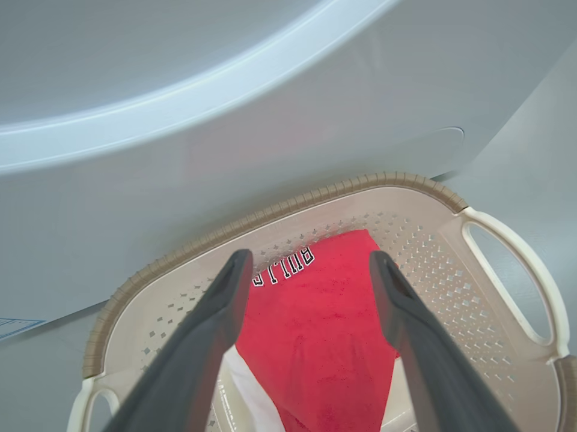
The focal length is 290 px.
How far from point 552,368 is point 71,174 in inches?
12.08

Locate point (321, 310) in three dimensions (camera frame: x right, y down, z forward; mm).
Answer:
(26, 73, 220)

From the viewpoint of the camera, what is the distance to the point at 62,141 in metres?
0.160

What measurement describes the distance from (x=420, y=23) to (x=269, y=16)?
0.082m

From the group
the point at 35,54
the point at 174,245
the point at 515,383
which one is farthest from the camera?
the point at 174,245

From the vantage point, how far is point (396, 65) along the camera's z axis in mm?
176

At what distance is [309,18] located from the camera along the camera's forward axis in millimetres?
134

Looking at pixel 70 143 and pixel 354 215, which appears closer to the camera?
pixel 70 143

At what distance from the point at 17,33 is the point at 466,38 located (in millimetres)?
219

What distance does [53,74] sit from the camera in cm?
12.8

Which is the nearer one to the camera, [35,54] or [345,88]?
[35,54]

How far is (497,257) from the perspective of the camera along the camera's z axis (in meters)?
0.369

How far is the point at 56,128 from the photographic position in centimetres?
15.2

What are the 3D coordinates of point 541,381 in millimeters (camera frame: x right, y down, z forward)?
(157, 104, 159)

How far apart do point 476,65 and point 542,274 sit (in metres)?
0.146

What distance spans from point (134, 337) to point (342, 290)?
151mm

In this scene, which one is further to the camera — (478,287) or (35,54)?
(478,287)

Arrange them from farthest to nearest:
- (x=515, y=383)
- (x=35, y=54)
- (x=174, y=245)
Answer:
(x=174, y=245)
(x=515, y=383)
(x=35, y=54)

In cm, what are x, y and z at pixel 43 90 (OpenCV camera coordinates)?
(-10.3, -5.3, 13.2)

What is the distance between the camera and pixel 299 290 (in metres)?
0.227

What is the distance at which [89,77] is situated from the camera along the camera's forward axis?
13.3 centimetres

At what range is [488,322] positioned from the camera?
195 millimetres

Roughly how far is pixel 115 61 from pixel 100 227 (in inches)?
4.50
